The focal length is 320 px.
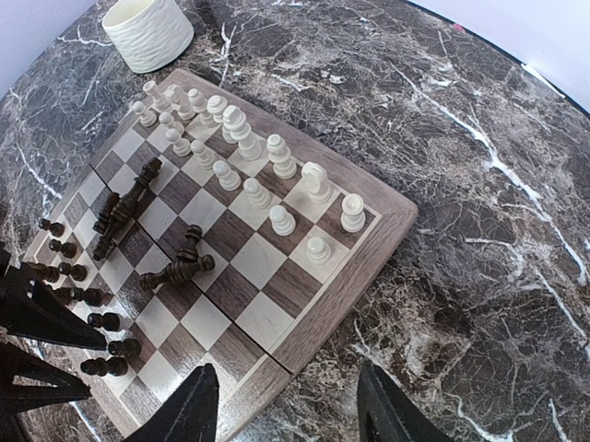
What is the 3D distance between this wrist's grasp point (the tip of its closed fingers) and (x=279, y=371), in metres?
0.108

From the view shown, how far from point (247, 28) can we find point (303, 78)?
12.9cm

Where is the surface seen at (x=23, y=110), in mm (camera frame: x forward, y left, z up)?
(427, 497, 211)

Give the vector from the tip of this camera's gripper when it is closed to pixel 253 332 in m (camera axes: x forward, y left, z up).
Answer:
(0.109, 0.023, -0.023)

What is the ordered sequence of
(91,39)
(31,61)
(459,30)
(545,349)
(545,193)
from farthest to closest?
1. (31,61)
2. (91,39)
3. (459,30)
4. (545,193)
5. (545,349)

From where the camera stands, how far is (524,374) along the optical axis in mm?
174

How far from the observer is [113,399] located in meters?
0.203

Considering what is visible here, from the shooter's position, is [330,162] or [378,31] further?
[378,31]

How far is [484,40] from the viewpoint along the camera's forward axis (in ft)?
0.982

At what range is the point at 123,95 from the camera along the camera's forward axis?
352mm

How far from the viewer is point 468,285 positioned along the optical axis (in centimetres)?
20.7

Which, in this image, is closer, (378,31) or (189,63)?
(378,31)

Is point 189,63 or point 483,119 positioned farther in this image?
point 189,63

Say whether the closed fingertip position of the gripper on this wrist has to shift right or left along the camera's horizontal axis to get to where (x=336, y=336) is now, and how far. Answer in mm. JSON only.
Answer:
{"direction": "right", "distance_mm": 35}

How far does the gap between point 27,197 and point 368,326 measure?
0.451 metres

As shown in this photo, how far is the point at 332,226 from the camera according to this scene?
21.7cm

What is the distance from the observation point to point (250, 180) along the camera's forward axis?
211mm

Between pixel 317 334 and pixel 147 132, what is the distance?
0.792 ft

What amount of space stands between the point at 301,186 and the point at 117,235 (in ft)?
0.540

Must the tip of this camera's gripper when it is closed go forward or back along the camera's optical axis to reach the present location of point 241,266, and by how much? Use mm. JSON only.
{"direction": "forward", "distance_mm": 126}

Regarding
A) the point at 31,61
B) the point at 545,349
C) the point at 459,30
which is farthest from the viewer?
the point at 31,61

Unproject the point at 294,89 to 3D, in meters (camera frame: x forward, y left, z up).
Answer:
(0.295, -0.008, 0.131)

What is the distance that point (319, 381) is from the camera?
0.680ft

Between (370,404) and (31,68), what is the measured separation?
82.0 centimetres

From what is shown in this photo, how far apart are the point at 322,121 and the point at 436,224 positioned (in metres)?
0.135

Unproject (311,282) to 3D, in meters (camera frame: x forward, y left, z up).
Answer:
(0.207, -0.016, -0.040)

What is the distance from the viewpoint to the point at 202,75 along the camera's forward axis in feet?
1.082
